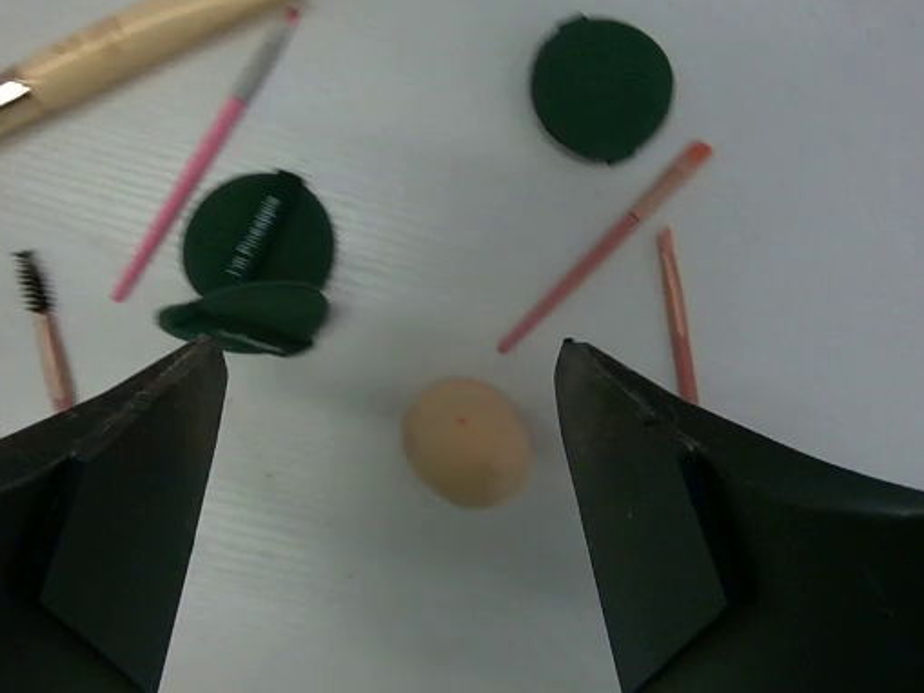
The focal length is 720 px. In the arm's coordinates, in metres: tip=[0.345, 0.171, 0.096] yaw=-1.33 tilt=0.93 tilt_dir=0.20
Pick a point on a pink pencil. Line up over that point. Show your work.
Pink pencil: at (202, 171)
Where the gripper would land: (377, 339)
Offset right in the image ≈ -0.060 m
Offset up in the image ≈ 0.058 m
Image right, in the arm's axes = (cos(yaw), sin(yaw)) = (cos(-1.33), sin(-1.33)) = (0.238, -0.971)
Image up, in the arm's axes = (-sin(yaw), cos(yaw)) = (0.971, 0.238)
Move = offset right × image right + offset up × image up = -0.060 × (0.238, -0.971) + 0.058 × (0.971, 0.238) = (0.042, 0.072) m
Target = tip + move = (0.345, 0.171) + (0.042, 0.072) = (0.387, 0.243) m
Distance to move = √(0.042² + 0.072²) = 0.083 m
Lined up before the move (within 0.02 m)? 0.083 ≥ 0.02, so no
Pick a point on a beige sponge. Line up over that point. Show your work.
Beige sponge: at (465, 443)
Where the gripper would land: (377, 339)
Offset right in the image ≈ 0.029 m
Offset up in the image ≈ -0.035 m
Image right, in the arm's axes = (cos(yaw), sin(yaw)) = (cos(-1.33), sin(-1.33)) = (0.238, -0.971)
Image up, in the arm's axes = (-sin(yaw), cos(yaw)) = (0.971, 0.238)
Move = offset right × image right + offset up × image up = 0.029 × (0.238, -0.971) + (-0.035) × (0.971, 0.238) = (-0.027, -0.036) m
Target = tip + move = (0.345, 0.171) + (-0.027, -0.036) = (0.318, 0.135) m
Distance to move = √((-0.027)² + (-0.036)²) = 0.045 m
Lined up before the move (within 0.02 m)? 0.045 ≥ 0.02, so no
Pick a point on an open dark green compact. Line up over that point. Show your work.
Open dark green compact: at (256, 251)
Where the gripper would land: (377, 339)
Offset right in the image ≈ -0.040 m
Offset up in the image ≈ 0.029 m
Image right, in the arm's axes = (cos(yaw), sin(yaw)) = (cos(-1.33), sin(-1.33)) = (0.238, -0.971)
Image up, in the arm's axes = (-sin(yaw), cos(yaw)) = (0.971, 0.238)
Move = offset right × image right + offset up × image up = -0.040 × (0.238, -0.971) + 0.029 × (0.971, 0.238) = (0.019, 0.046) m
Target = tip + move = (0.345, 0.171) + (0.019, 0.046) = (0.364, 0.217) m
Distance to move = √(0.019² + 0.046²) = 0.050 m
Lined up before the move (within 0.02 m)? 0.050 ≥ 0.02, so no
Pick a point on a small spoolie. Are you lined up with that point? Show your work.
Small spoolie: at (39, 323)
Where the gripper would land: (377, 339)
Offset right in the image ≈ -0.115 m
Offset up in the image ≈ 0.006 m
Image right, in the arm's axes = (cos(yaw), sin(yaw)) = (cos(-1.33), sin(-1.33)) = (0.238, -0.971)
Image up, in the arm's axes = (-sin(yaw), cos(yaw)) = (0.971, 0.238)
Move = offset right × image right + offset up × image up = -0.115 × (0.238, -0.971) + 0.006 × (0.971, 0.238) = (-0.022, 0.113) m
Target = tip + move = (0.345, 0.171) + (-0.022, 0.113) = (0.323, 0.284) m
Distance to move = √((-0.022)² + 0.113²) = 0.115 m
Lined up (within 0.02 m)? 0.115 ≥ 0.02, so no
